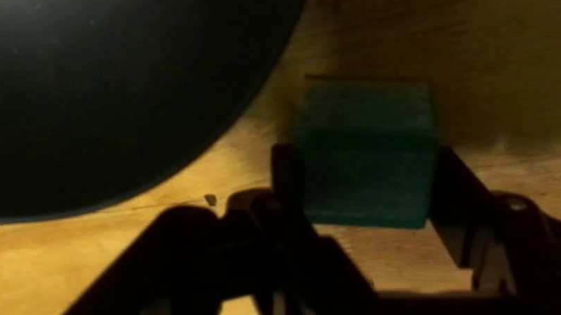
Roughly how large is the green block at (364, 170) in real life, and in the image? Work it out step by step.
Real size ≈ 4.4 cm
Edge pixels: (362, 225), (368, 82)
Size in pixels = √((368 − 362)² + (225 − 82)²) = 143 px
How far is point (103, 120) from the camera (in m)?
0.136
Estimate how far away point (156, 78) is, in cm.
13.4
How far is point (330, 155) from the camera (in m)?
0.144
